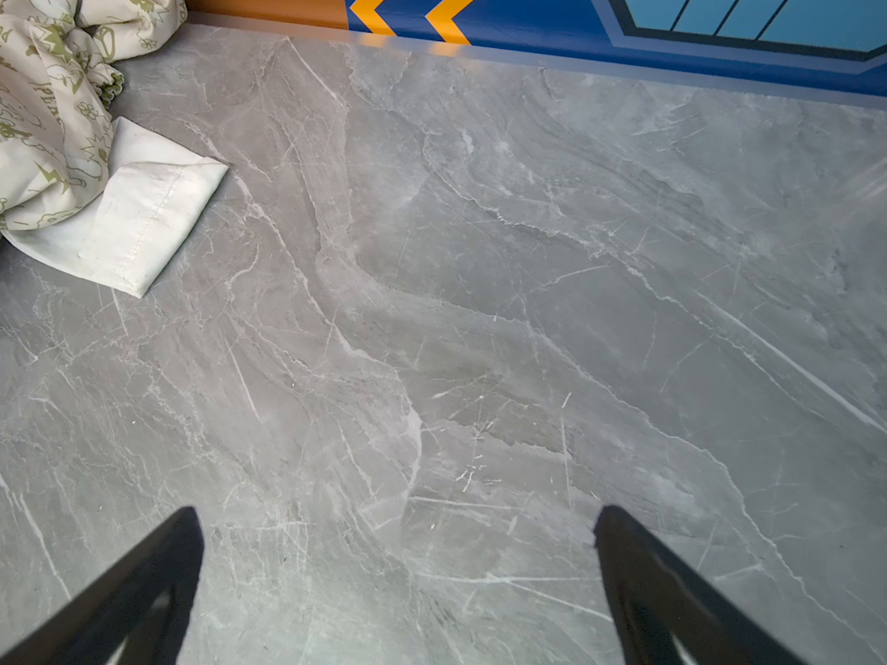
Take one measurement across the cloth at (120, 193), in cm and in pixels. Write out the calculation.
Real span ≈ 13.7 cm
Edges: (71, 274), (157, 133)
Span in the image = sqrt((157 - 71)^2 + (274 - 133)^2) = 165 px
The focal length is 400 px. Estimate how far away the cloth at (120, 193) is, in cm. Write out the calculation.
Distance = focal length * real span / span in the image = 400 * 13.7 / 165 = 33.2 cm
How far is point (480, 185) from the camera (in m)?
0.34
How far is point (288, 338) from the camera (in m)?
0.30
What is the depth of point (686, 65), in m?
0.39
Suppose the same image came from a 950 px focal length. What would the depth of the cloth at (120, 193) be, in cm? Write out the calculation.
Distance = focal length * real span / span in the image = 950 * 13.7 / 165 = 78.9 cm
